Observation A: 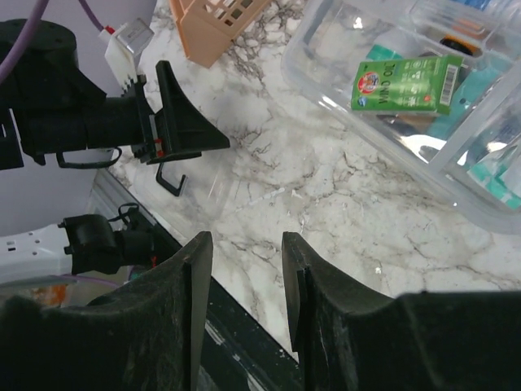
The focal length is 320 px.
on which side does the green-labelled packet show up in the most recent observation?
Right
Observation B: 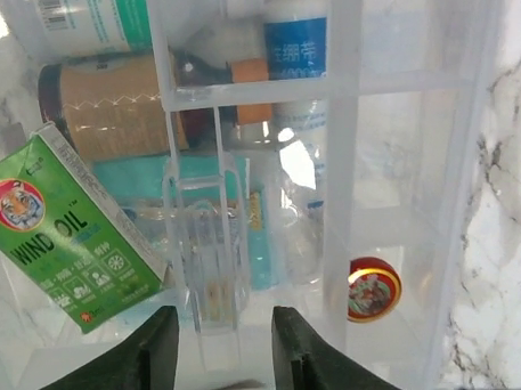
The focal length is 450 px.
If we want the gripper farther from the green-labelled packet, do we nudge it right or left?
Right
